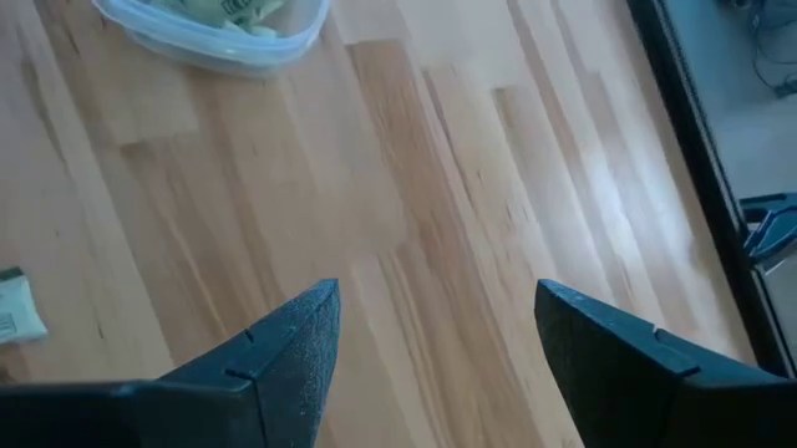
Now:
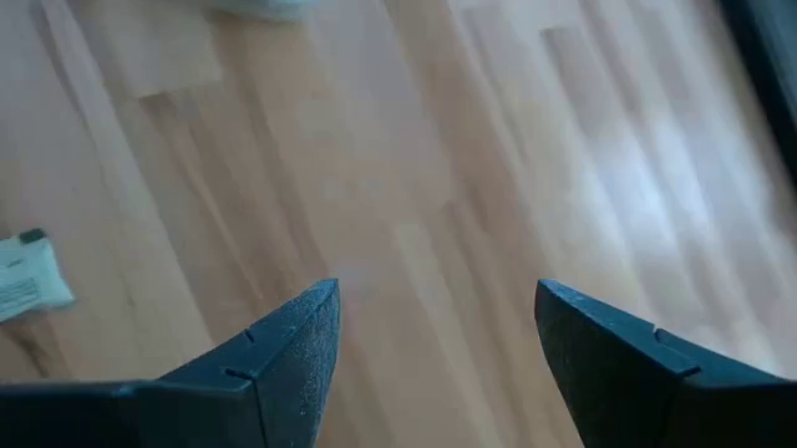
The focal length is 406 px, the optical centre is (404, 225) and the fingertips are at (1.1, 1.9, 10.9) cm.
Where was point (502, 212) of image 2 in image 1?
[448, 252]
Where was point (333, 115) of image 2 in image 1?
[299, 163]
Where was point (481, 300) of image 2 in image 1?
[426, 331]
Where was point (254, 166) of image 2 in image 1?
[224, 210]
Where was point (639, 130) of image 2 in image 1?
[578, 179]
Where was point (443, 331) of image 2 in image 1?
[391, 360]
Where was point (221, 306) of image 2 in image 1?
[187, 339]
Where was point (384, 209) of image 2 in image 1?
[341, 248]
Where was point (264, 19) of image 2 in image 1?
[239, 76]
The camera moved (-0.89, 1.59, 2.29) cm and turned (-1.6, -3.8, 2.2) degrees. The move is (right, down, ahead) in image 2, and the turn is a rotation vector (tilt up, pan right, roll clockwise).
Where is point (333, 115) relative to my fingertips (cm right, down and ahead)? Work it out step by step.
In image 1: (299, 163)
Lens distortion: small
With the camera's turn undone = (299, 163) rotated by (1.6, 3.8, -2.2) degrees = (324, 156)
Shift in y = 156 − 115 = 41 px
Pixels from centre = 156 − 225 = -69 px
Depth = (focal length × move down − pixels from centre × move ahead) / shift = (406 × 1.59 − (-69) × 2.29) / 41 = (645.54 − (-158.01)) / 41 = 803.55 / 41 = 19.6 cm
Right of the camera = (x − centre x) × depth / focal length = (333 − 404) × 19.6 / 406 = -3.4 cm
Down from the camera = (y − centre y) × depth / focal length = (115 − 225) × 19.6 / 406 = -5.3 cm
Offset = (right, down, depth) − fingertips = (-3.4, -5.3, 19.6) − (1.1, 1.9, 10.9) = (-4.5, -7.2, 8.7) cm
Between the fingers? no
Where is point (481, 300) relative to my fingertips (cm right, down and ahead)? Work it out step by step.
In image 1: (426, 331)
Lens distortion: small
With the camera's turn undone = (426, 331) rotated by (1.6, 3.8, -2.2) degrees = (457, 318)
Shift in x = 457 − 481 = -24 px
Pixels from centre = 457 − 404 = 53 px
Depth = (focal length × move right − pixels from centre × move ahead) / shift = (406 × (-0.89) − 53 × 2.29) / (-24) = (-361.34 − 121.37) / (-24) = -482.71 / (-24) = 20.1 cm
Right of the camera = (x − centre x) × depth / focal length = (481 − 404) × 20.1 / 406 = 3.8 cm
Down from the camera = (y − centre y) × depth / focal length = (300 − 225) × 20.1 / 406 = 3.7 cm
Offset = (right, down, depth) − fingertips = (3.8, 3.7, 20.1) − (1.1, 1.9, 10.9) = (2.7, 1.8, 9.2) cm
Between the fingers? no
